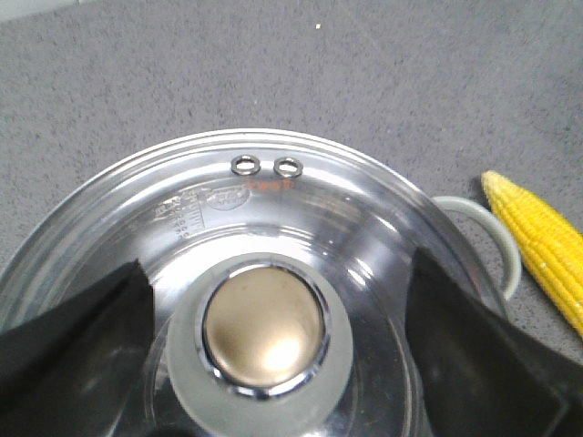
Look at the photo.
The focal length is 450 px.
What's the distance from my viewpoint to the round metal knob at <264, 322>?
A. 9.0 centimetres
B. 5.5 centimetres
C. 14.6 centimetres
C
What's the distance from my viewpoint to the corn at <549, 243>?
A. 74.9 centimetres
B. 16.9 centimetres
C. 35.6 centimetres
C
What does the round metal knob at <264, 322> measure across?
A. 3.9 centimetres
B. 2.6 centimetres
A
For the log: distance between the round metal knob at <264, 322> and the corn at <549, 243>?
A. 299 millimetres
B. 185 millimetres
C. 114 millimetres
A
